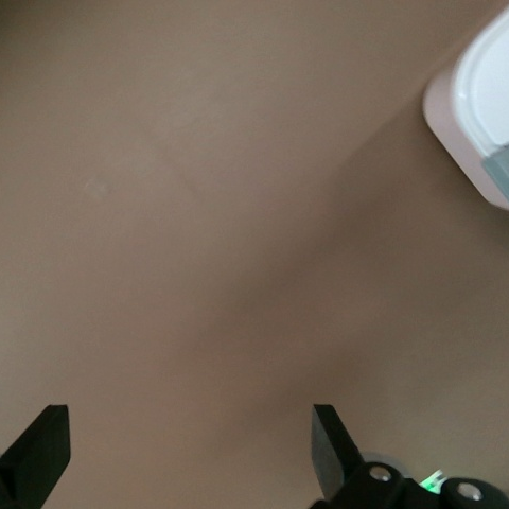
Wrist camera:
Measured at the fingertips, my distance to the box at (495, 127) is 36.4 centimetres.
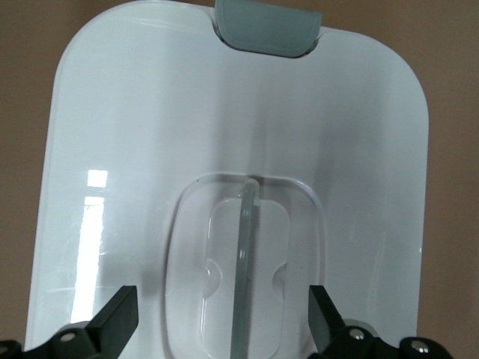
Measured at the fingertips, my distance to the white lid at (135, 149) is 9.8 centimetres.
